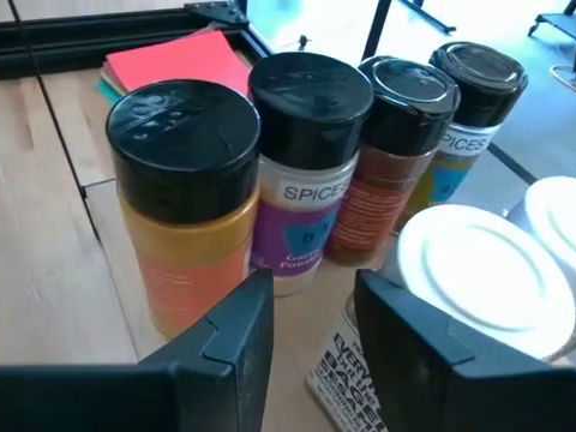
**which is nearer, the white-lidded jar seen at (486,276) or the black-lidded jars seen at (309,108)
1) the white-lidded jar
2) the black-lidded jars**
1)

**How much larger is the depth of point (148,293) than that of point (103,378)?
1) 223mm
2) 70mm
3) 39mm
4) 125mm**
4)

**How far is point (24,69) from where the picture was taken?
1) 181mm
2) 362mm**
2)

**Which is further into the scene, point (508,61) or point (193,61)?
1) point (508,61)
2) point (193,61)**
2)

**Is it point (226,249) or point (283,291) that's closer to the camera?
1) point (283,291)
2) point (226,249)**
2)

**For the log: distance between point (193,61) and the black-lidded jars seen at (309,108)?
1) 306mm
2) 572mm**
1)

